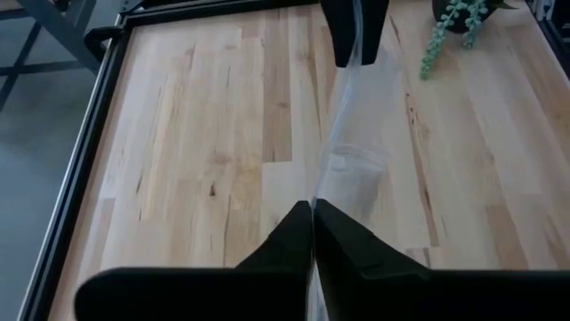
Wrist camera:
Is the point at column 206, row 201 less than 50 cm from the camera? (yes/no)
yes
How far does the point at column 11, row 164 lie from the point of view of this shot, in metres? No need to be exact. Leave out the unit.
1.53
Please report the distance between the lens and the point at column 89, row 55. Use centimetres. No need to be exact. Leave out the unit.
132
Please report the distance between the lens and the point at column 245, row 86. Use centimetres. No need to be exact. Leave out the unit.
48
